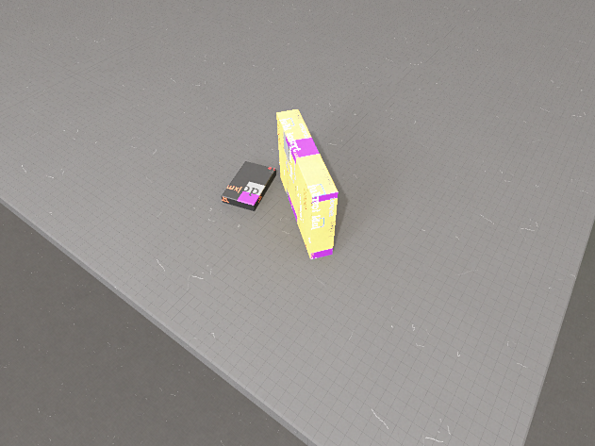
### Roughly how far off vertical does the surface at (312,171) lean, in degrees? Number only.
90

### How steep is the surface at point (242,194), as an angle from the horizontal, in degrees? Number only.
0

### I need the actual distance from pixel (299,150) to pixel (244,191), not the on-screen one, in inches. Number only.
4.3

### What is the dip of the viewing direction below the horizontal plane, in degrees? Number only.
50

